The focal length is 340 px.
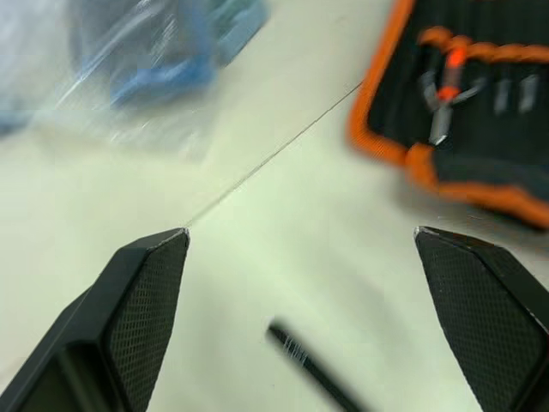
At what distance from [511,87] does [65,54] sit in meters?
0.332

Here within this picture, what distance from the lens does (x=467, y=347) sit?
2.97 inches

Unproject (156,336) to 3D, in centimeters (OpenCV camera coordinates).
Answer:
(-2.6, 2.9, 7.5)

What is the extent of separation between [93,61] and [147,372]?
277 mm

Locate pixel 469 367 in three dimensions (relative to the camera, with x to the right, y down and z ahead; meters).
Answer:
(0.044, 0.037, 0.075)

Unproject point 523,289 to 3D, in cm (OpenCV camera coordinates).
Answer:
(4.7, 1.6, 6.3)

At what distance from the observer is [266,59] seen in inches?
11.38

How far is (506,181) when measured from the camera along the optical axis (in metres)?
0.150

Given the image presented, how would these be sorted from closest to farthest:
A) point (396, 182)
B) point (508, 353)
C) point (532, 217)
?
point (508, 353) → point (532, 217) → point (396, 182)

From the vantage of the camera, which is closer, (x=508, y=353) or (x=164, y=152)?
(x=508, y=353)

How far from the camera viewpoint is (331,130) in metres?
0.234

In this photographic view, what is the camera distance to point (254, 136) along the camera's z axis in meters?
0.246

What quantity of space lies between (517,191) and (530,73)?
0.344ft

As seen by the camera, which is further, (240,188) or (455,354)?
(240,188)

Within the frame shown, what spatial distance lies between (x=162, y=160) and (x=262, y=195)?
8.6 cm

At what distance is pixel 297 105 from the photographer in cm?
25.3

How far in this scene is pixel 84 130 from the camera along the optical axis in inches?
10.48

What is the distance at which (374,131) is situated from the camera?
20.6 centimetres

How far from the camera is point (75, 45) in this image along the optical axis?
0.916 feet

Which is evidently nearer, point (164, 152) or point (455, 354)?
point (455, 354)

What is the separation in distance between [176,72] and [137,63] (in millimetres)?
32

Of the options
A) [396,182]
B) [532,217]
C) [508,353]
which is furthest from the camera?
[396,182]

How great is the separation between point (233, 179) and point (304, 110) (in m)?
0.075
